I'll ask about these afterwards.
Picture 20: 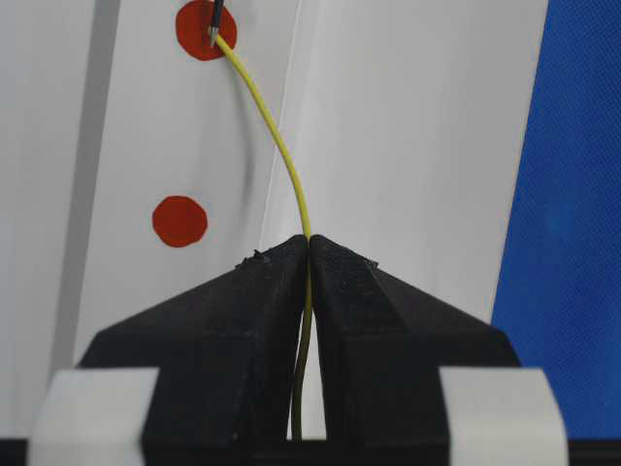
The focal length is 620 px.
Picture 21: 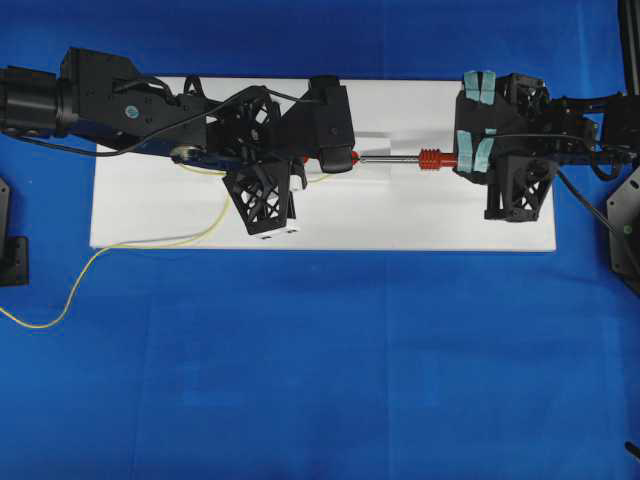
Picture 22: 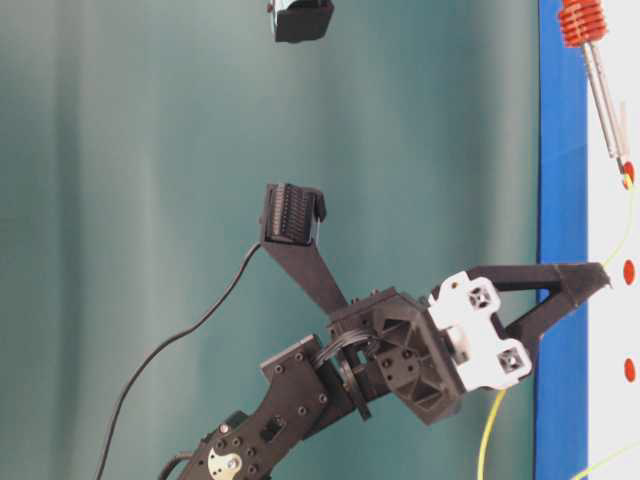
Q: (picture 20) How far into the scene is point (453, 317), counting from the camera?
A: It's about 3.4 inches away.
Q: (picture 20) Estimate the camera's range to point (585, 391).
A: I'd estimate 9.0 inches.
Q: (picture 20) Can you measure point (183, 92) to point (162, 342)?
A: Approximately 5.0 inches.
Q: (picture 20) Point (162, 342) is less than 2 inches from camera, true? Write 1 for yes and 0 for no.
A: 0
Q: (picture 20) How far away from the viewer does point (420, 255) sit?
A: That's 8.5 inches.
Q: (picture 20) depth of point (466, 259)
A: About 8.5 inches.
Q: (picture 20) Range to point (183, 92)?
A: About 7.4 inches.
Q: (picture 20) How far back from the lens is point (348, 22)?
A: 8.0 inches.
